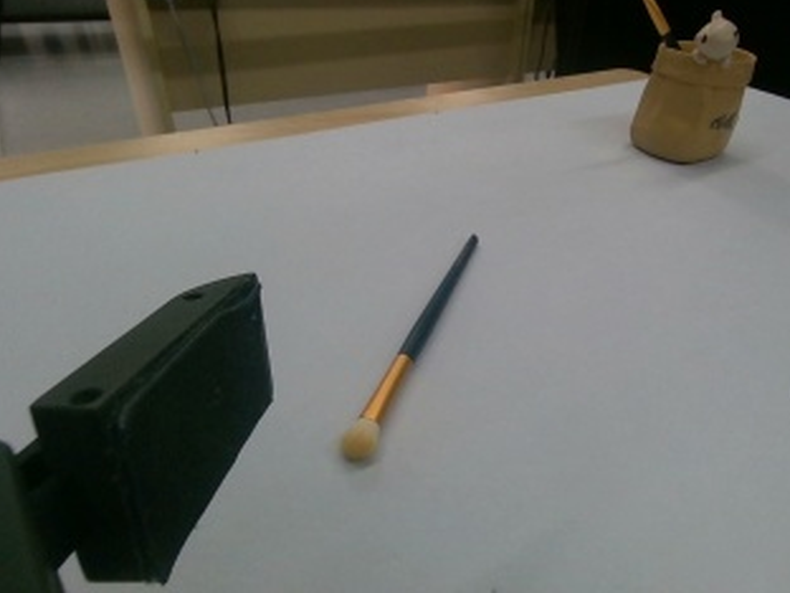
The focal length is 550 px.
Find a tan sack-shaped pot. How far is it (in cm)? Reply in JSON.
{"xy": [687, 117], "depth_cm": 40.9}
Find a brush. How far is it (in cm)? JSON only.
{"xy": [363, 434], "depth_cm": 18.2}
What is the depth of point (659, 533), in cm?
17.0
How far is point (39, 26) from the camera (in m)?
3.351
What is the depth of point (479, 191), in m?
0.360
